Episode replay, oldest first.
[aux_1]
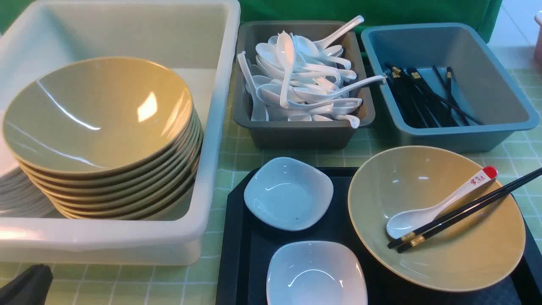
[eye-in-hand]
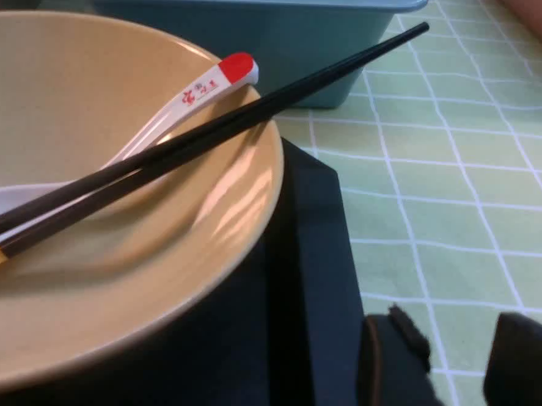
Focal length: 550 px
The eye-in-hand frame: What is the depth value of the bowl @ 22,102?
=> Somewhere near 0.249 metres.
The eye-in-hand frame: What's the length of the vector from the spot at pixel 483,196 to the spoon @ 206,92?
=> ~0.186 metres
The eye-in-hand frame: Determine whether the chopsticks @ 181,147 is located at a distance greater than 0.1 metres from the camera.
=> yes
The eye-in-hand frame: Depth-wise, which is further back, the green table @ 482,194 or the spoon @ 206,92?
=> The green table, I'd say.
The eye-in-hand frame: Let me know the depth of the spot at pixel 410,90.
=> Its depth is about 0.414 metres.
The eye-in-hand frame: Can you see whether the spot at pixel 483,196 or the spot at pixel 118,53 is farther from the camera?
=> I'd go with the spot at pixel 483,196.
